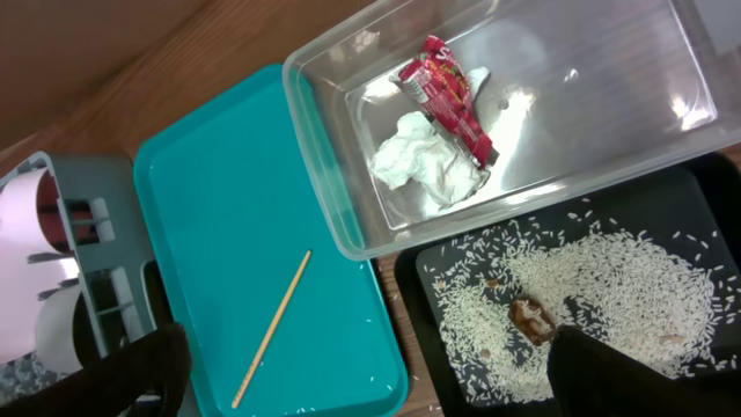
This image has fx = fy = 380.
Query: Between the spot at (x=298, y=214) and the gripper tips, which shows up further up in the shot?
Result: The spot at (x=298, y=214).
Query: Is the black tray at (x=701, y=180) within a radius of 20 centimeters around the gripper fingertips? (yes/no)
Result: No.
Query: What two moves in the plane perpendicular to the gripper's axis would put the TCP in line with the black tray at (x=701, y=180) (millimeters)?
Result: 262 to the right; 32 down
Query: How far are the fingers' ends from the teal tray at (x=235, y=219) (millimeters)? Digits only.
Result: 416
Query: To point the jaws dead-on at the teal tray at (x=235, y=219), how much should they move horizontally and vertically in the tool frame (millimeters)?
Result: 169 to the left; 141 down
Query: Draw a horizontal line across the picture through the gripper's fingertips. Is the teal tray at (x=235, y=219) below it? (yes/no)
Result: No.
